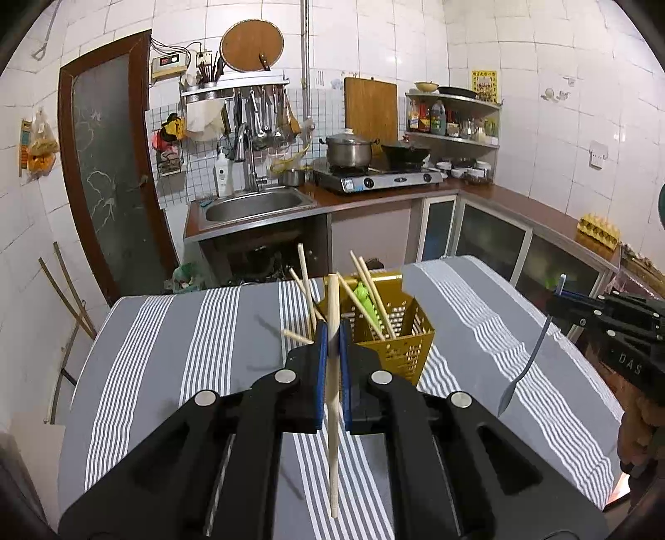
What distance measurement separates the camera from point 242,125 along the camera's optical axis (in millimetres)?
1027

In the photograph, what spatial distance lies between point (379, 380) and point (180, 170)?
134.2 cm

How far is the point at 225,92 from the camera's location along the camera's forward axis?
1.038 meters

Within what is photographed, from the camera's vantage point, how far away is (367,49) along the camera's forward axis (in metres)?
1.284

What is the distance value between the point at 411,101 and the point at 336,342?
6.767ft

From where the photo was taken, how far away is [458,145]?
1804 mm

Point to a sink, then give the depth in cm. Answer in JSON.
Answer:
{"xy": [254, 206], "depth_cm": 115.4}

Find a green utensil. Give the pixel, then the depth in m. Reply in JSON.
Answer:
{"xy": [366, 301], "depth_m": 0.322}

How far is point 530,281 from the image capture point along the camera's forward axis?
1.141 meters

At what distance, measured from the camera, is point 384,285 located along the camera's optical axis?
0.333 metres

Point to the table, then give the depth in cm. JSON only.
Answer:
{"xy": [187, 353], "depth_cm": 39.7}

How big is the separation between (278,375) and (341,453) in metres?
0.282

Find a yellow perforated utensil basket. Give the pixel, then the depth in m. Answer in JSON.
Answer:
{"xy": [399, 353], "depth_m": 0.295}

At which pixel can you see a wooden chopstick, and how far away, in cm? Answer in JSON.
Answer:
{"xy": [333, 416], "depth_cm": 10.4}

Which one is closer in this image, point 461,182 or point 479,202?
point 479,202

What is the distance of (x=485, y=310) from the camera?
1.588 feet

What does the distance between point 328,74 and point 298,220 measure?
1.017 meters

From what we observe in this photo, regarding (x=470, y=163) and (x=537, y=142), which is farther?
(x=470, y=163)

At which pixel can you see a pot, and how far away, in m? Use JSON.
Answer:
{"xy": [349, 152], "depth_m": 1.207}

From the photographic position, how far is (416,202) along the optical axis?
1.368 meters

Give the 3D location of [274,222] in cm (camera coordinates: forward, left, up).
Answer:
(109.0, 24.9, 18.5)

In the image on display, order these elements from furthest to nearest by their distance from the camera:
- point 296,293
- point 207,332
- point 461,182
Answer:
point 461,182, point 296,293, point 207,332

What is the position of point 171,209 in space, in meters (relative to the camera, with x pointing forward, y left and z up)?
(1.265, 0.940, 0.327)
